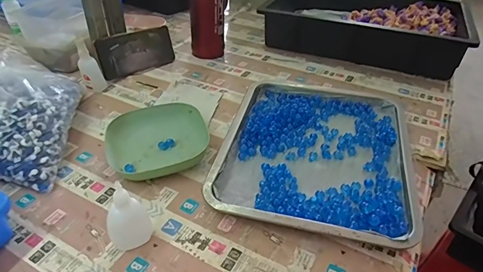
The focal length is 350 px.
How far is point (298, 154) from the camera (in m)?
0.513
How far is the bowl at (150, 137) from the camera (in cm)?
53.1
